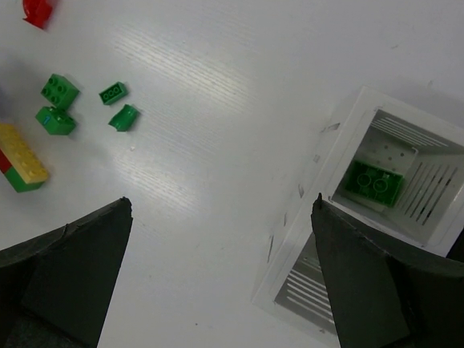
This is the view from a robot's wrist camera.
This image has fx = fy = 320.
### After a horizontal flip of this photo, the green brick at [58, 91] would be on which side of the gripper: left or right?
right

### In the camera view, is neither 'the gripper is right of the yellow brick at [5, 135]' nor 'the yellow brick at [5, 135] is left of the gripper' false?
yes

